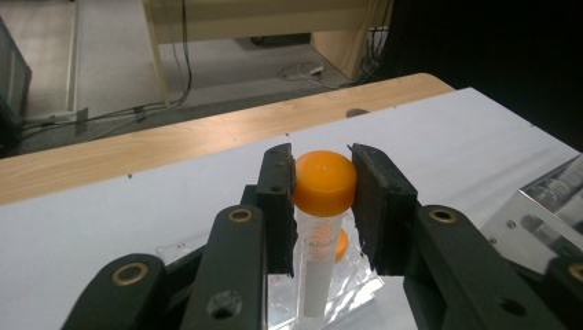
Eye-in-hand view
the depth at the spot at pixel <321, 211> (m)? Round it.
0.10
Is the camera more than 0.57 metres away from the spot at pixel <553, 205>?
nope
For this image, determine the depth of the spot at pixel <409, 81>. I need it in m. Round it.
0.60
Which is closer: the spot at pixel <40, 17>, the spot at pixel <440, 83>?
spot at pixel <440, 83>
